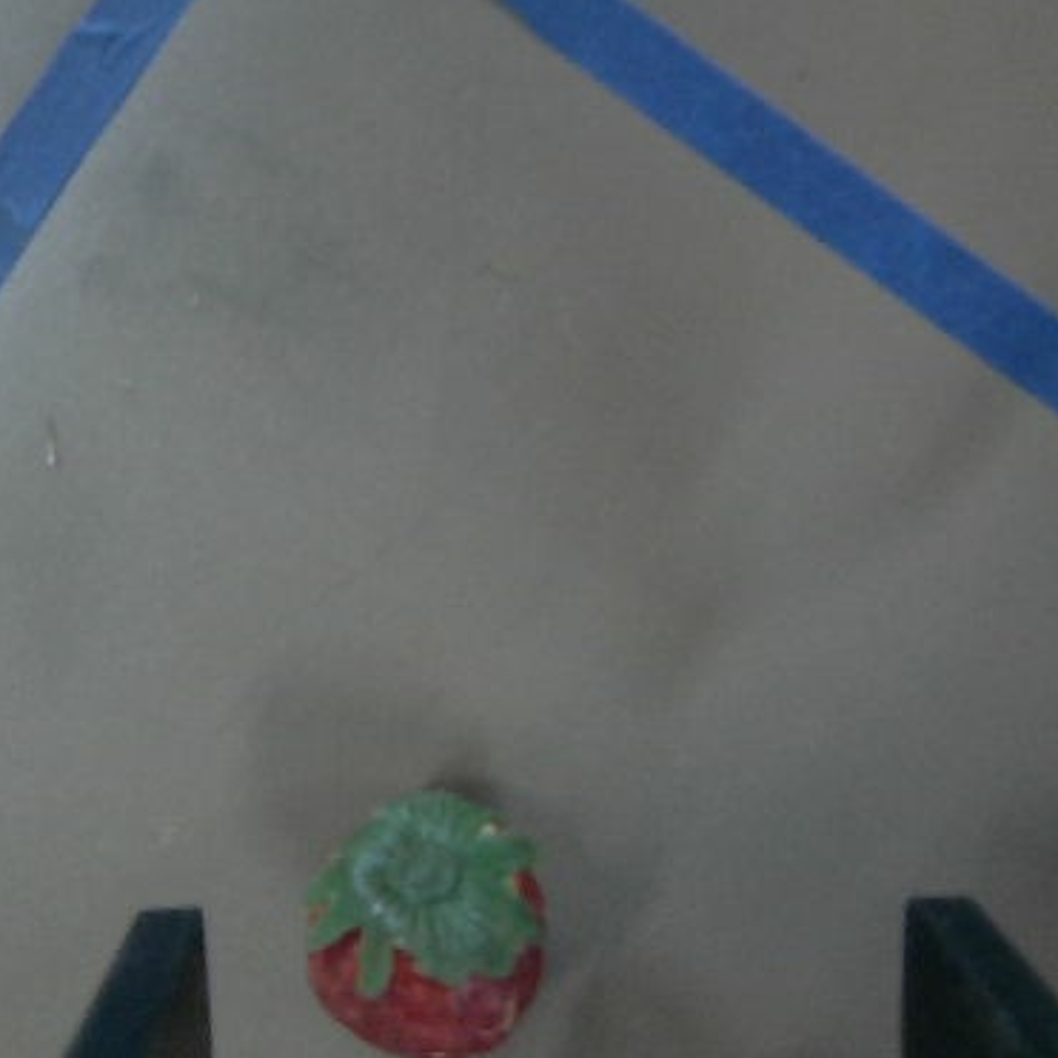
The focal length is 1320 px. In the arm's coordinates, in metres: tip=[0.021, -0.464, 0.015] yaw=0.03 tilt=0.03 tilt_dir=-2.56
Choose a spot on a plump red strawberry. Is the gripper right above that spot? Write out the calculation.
Plump red strawberry: pixel (429, 911)
Where the gripper would land: (547, 929)
Gap right in the image ≈ -0.014 m
Gap up in the image ≈ 0.003 m
Image right, in the arm's axes = (cos(yaw), sin(yaw)) = (cos(0.03), sin(0.03)) = (1.000, 0.030)
Image up, in the arm's axes = (-sin(yaw), cos(yaw)) = (-0.030, 1.000)
Move = gap right × image right + gap up × image up = -0.014 × (1.000, 0.030) + 0.003 × (-0.030, 1.000) = (-0.014, 0.003) m
New position = tip + move = (0.021, -0.464) + (-0.014, 0.003) = (0.007, -0.461) m
Distance to move = √((-0.014)² + 0.003²) = 0.014 m
Lined up (within 0.02 m)? 0.014 < 0.02, so yes
